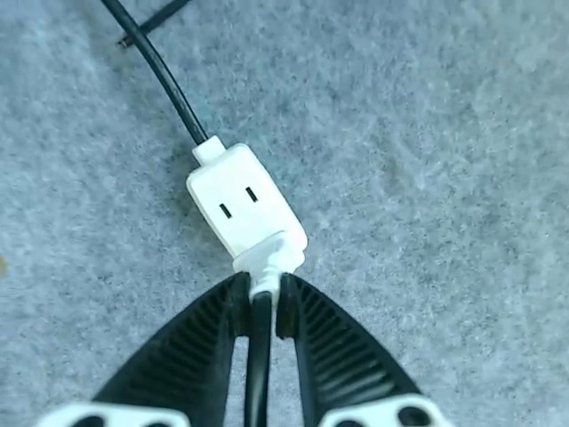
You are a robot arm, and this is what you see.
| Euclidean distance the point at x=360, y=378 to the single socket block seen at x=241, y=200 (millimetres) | 87 |
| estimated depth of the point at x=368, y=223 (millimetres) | 180 |
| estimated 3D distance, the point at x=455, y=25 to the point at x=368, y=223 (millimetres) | 89 |
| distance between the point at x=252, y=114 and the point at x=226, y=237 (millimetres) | 52 |
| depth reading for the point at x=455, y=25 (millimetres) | 165 |
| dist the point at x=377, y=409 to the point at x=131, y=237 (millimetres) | 132 |
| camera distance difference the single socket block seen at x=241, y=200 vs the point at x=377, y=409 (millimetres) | 77 |
